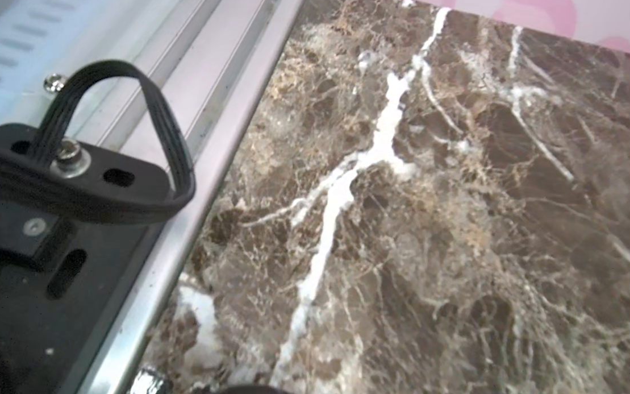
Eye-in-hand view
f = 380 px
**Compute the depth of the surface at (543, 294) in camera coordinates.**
0.138 m.

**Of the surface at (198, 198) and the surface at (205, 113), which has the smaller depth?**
The surface at (198, 198).

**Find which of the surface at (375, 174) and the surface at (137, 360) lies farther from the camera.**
The surface at (375, 174).

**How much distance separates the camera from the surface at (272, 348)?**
0.111 m.

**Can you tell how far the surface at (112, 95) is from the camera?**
0.157 m.

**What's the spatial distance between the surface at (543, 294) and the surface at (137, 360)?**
0.135 m.

